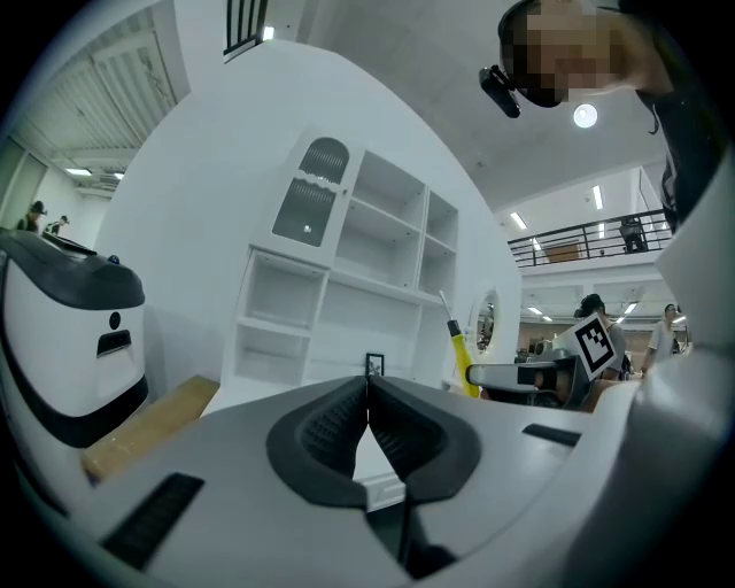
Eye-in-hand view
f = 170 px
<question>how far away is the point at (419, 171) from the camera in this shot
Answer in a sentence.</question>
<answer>In camera coordinates, the point at (419, 171) has a depth of 1.23 metres.</answer>
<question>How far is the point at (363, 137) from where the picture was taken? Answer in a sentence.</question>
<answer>The point at (363, 137) lies at roughly 1.01 metres from the camera.</answer>
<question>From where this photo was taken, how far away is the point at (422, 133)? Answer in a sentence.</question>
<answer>In camera coordinates, the point at (422, 133) has a depth of 1.30 metres.</answer>
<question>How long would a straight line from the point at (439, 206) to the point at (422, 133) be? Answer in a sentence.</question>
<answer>Going straight from the point at (439, 206) to the point at (422, 133) covers 1.03 metres.</answer>
